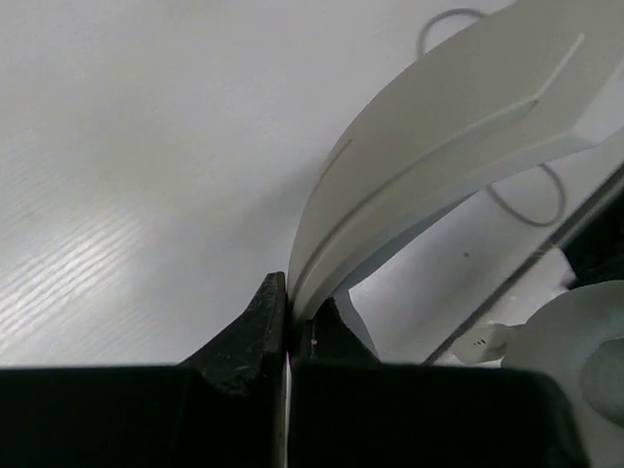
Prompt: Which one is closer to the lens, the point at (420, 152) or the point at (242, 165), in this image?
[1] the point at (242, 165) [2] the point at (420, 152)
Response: [2] the point at (420, 152)

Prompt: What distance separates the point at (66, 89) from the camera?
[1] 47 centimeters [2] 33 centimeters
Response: [2] 33 centimeters

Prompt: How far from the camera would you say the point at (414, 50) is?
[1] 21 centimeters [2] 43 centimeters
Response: [2] 43 centimeters

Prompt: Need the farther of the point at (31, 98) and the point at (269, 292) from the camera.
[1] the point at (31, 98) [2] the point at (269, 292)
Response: [1] the point at (31, 98)

